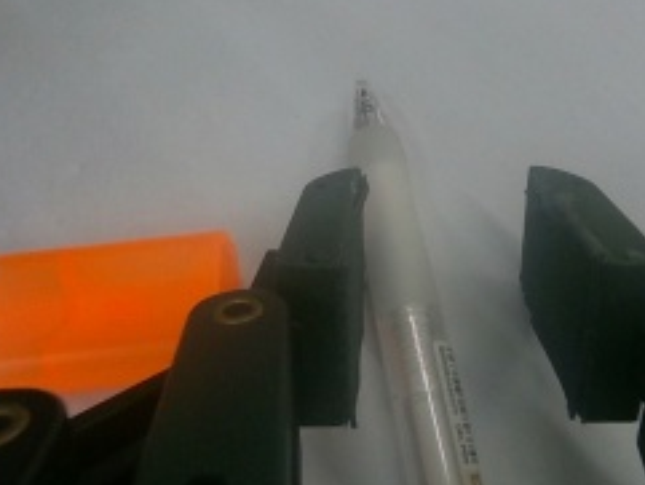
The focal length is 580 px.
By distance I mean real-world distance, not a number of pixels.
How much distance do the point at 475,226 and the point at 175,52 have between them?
85 mm

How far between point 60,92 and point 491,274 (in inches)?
4.23

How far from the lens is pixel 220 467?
0.165 ft

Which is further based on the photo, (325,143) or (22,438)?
(325,143)

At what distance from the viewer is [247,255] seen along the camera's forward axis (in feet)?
0.384

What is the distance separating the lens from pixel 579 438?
93mm

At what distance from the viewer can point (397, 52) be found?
0.137 meters

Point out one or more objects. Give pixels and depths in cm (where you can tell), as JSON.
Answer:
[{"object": "orange highlighter", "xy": [89, 304], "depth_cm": 9.8}, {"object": "clear pen", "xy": [405, 290]}]

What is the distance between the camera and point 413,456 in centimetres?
9.3

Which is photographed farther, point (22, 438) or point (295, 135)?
point (295, 135)

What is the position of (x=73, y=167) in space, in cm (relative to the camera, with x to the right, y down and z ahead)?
(-5.3, -1.6, 13.3)

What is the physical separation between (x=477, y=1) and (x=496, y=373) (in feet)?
0.309

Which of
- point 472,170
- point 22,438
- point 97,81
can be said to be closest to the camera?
point 22,438

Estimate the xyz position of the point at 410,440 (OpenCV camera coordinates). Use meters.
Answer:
(0.014, 0.032, 0.094)

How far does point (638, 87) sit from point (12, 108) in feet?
0.472

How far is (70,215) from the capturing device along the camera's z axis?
0.127 metres

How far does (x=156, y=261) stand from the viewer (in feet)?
0.328

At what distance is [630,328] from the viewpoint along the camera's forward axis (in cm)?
6.9
